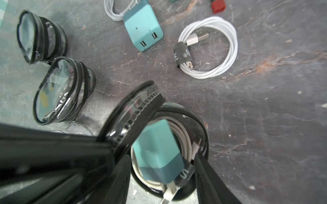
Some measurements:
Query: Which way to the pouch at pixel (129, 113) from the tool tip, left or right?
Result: Going by the photo, left.
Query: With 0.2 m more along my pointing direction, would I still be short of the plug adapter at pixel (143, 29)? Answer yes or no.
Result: No.
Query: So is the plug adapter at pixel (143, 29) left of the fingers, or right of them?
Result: left
